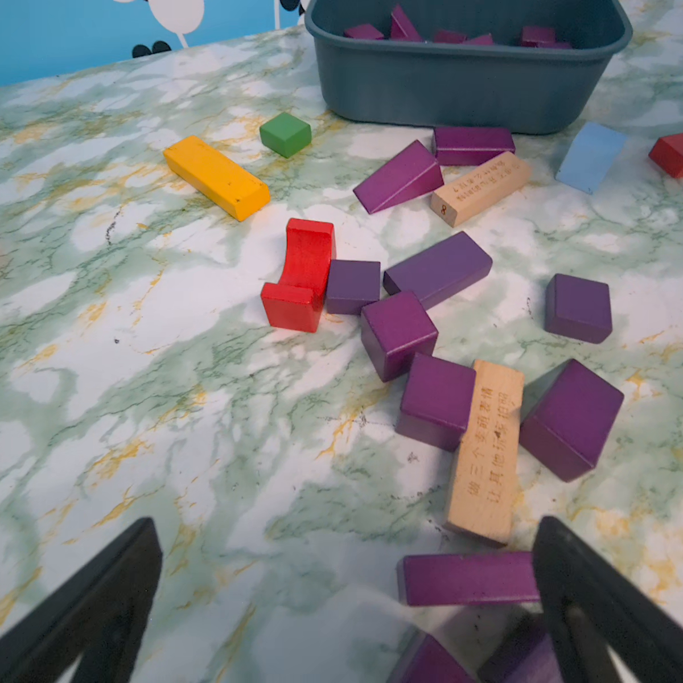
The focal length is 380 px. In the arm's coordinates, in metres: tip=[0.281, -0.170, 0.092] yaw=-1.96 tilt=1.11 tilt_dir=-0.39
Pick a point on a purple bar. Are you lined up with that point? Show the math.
Purple bar: pixel (469, 578)
Spot straight below the gripper: (341, 573)
Offset right in the picture: about 0.045 m
Offset up in the picture: about -0.004 m
Picture right, in the arm's axes = (cos(yaw), sin(yaw)) = (cos(-1.96), sin(-1.96)) = (-0.379, -0.925)
Picture up, in the arm's axes = (-sin(yaw), cos(yaw)) = (0.925, -0.379)
Move = offset right * picture right + offset up * picture up = 0.045 * (-0.379, -0.925) + (-0.004) * (0.925, -0.379) = (-0.021, -0.040) m
Target = tip + move = (0.281, -0.170) + (-0.021, -0.040) = (0.260, -0.210) m
Distance to move = sqrt((-0.021)^2 + (-0.040)^2) = 0.045 m
Lined up (within 0.02 m)? 0.045 >= 0.02, so no
